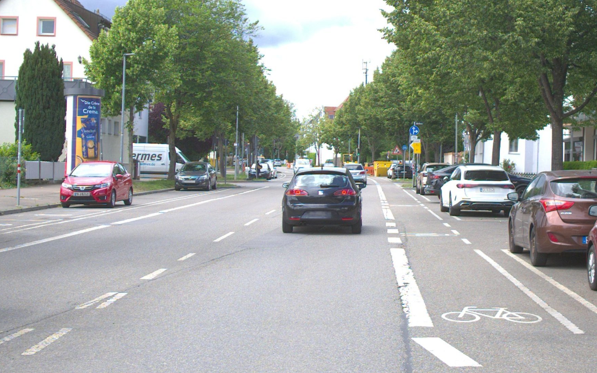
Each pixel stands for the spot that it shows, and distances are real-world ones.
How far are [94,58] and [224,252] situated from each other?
44852 millimetres

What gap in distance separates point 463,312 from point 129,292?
4.10 metres

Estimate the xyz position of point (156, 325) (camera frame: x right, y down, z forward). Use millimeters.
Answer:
(-1366, 1329, 11286)

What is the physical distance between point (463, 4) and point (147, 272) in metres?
18.3

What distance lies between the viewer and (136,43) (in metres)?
54.3

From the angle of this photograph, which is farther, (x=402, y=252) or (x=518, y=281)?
(x=402, y=252)

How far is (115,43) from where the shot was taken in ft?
183

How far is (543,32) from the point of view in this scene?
3142 centimetres

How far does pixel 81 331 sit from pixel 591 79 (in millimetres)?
24923

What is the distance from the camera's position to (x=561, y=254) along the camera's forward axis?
17264 mm

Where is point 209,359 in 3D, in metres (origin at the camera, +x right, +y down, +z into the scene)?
(-0.71, 1.36, 9.30)

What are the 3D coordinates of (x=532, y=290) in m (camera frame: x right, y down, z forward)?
(2.95, 1.30, 14.77)

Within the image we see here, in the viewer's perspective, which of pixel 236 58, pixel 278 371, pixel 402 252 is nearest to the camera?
pixel 278 371

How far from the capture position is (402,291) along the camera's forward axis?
47.6 feet

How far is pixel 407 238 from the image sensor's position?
24690 mm

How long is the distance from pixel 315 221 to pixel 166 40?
1258 inches

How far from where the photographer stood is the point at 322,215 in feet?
80.1

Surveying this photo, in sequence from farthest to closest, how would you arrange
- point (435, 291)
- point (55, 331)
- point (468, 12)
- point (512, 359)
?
point (468, 12), point (435, 291), point (55, 331), point (512, 359)

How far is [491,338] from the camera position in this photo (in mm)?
10571

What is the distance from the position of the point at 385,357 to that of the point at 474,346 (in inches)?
43.4

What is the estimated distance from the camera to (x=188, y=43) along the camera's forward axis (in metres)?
56.6

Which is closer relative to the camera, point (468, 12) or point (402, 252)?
point (402, 252)

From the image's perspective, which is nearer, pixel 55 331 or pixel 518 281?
pixel 55 331
